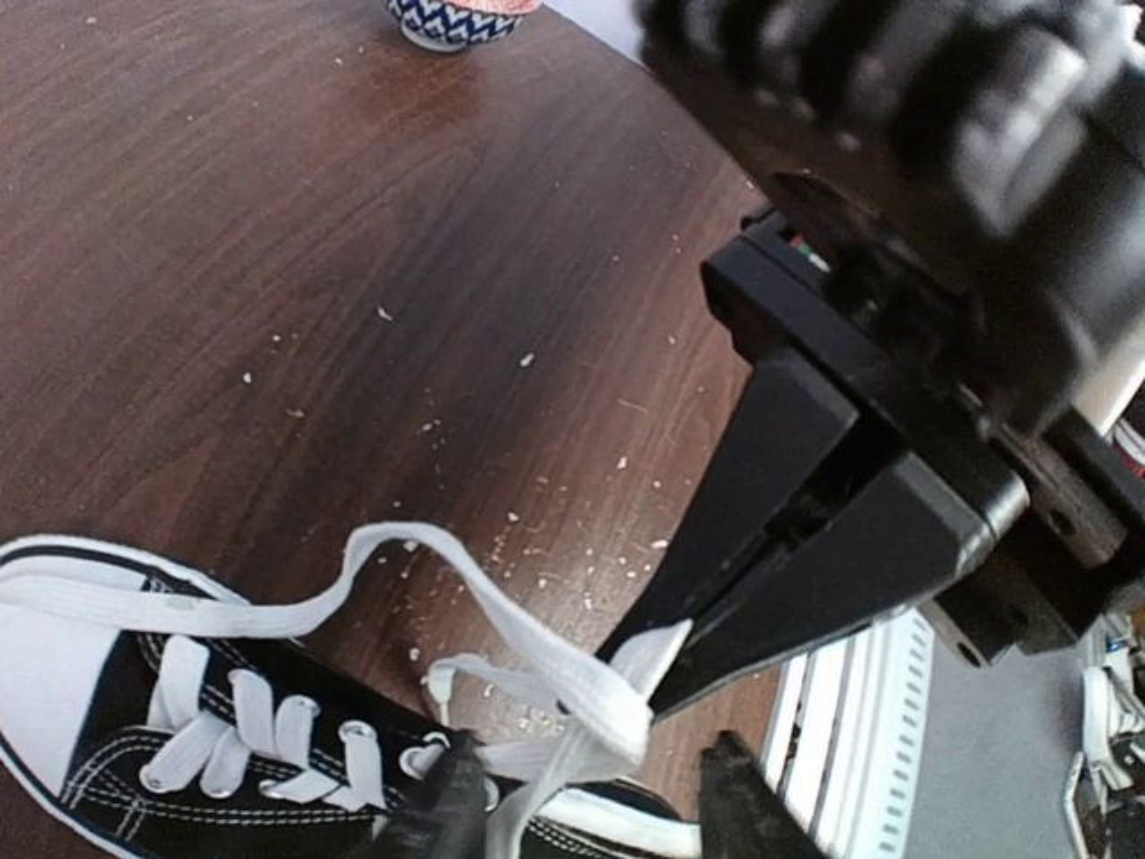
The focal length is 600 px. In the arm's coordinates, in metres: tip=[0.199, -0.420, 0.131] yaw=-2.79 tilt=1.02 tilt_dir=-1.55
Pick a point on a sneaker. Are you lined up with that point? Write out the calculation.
Sneaker: at (172, 729)
Where the gripper would land if it went straight down: (594, 760)
Error right in the image ≈ -0.080 m
Error up in the image ≈ -0.005 m, after correcting for the viewing angle (in raw pixels, the point is above the landing spot)
Image right, in the arm's axes = (cos(yaw), sin(yaw)) = (cos(-2.79), sin(-2.79)) = (-0.939, -0.344)
Image up, in the arm's axes = (-sin(yaw), cos(yaw)) = (0.344, -0.939)
Move = error right · image right + error up · image up = -0.080 · (-0.939, -0.344) + (-0.005) · (0.344, -0.939) = (0.073, 0.032) m
New position = tip + move = (0.199, -0.420) + (0.073, 0.032) = (0.272, -0.388) m
Length of the move = √(0.073² + 0.032²) = 0.080 m
Lined up (within 0.02 m)? 0.080 ≥ 0.02, so no
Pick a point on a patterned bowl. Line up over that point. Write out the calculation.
Patterned bowl: at (442, 27)
Where the gripper would land if it went straight down: (594, 760)
Error right in the image ≈ -0.068 m
Error up in the image ≈ 0.374 m
Image right, in the arm's axes = (cos(yaw), sin(yaw)) = (cos(-2.79), sin(-2.79)) = (-0.939, -0.344)
Image up, in the arm's axes = (-sin(yaw), cos(yaw)) = (0.344, -0.939)
Move = error right · image right + error up · image up = -0.068 · (-0.939, -0.344) + 0.374 · (0.344, -0.939) = (0.193, -0.328) m
New position = tip + move = (0.199, -0.420) + (0.193, -0.328) = (0.392, -0.748) m
Length of the move = √(0.193² + (-0.328)²) = 0.381 m
Lined up to begin with (within 0.02 m)? 0.381 ≥ 0.02, so no
